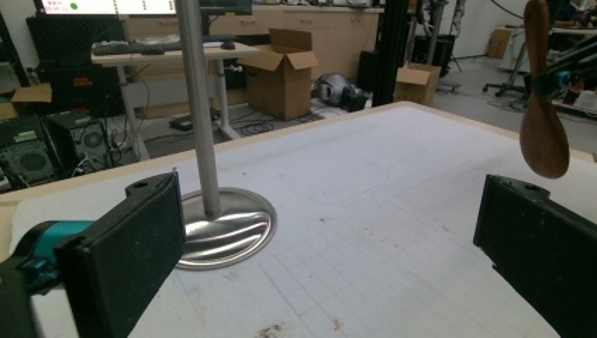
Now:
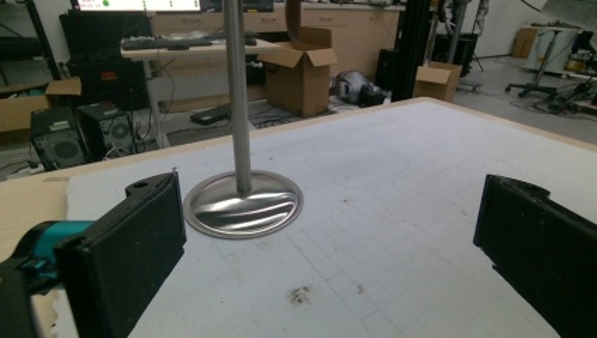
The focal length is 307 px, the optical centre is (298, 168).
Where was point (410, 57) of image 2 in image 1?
[390, 59]
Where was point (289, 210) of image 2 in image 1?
[261, 233]
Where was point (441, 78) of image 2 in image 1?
[421, 79]
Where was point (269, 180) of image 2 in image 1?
[241, 199]
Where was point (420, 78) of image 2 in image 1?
[400, 79]
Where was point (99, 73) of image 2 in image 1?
[71, 79]
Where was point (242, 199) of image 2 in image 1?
[210, 222]
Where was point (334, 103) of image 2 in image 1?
[316, 106]
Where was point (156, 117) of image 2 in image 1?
[133, 124]
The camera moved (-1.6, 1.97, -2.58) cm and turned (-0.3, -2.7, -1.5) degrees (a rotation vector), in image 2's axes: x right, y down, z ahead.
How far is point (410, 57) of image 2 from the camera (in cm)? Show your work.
Match in image 1: (390, 59)
Lens distortion: small
Corrected for the turn = (390, 59) rotated by (0.3, 2.7, 1.5) degrees = (409, 58)
Shift in x = 409 − 410 = -1 px, too small to triangulate
Depth by eye ≈ 169.7 cm
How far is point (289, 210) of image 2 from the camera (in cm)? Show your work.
Match in image 1: (261, 233)
Lens distortion: small
Corrected for the turn = (261, 233) rotated by (0.3, 2.7, 1.5) degrees = (274, 230)
Shift in y = 230 − 210 = 20 px
Pixels from centre = 230 − 168 = 62 px
Depth = (focal length × move down − pixels from centre × move ahead) / shift = (307 × 1.97 − 62 × (-2.58)) / 20 = (604.79 − (-159.96)) / 20 = 764.75 / 20 = 38.2 cm
